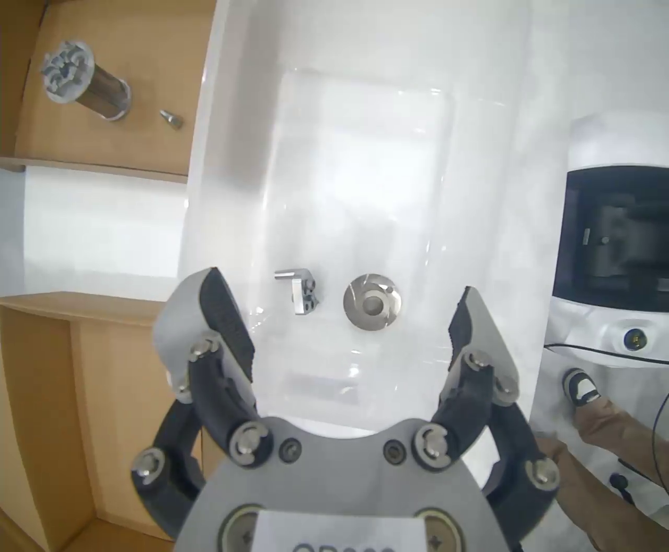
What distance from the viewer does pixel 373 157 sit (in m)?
0.242

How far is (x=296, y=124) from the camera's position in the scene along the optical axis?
241mm

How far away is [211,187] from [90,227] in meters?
0.219

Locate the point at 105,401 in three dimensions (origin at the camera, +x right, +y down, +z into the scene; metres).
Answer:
(-0.262, 0.142, 0.269)

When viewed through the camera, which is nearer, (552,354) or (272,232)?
(272,232)

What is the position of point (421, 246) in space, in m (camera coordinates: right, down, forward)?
(0.087, -0.031, 0.248)

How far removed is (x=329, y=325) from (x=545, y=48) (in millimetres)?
355

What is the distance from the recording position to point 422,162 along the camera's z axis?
9.51 inches

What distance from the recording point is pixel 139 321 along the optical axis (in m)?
0.231

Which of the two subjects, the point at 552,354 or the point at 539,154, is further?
the point at 552,354

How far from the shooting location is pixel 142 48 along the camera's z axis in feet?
0.796

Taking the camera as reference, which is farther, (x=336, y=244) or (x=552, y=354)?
(x=552, y=354)

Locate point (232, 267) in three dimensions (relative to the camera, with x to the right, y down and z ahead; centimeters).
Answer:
(-9.2, -0.9, 22.6)

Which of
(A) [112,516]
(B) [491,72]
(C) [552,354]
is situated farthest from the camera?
(C) [552,354]

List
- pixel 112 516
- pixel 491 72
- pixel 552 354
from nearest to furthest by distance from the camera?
pixel 491 72
pixel 112 516
pixel 552 354

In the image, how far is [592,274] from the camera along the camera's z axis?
1.778 ft

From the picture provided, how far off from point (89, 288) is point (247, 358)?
318mm

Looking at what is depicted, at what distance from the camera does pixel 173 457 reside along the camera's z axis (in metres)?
0.071

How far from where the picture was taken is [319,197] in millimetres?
246

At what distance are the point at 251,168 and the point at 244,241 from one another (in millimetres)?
67

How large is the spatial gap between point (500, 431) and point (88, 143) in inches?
16.69

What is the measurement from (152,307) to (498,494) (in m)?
0.310

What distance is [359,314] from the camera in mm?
228
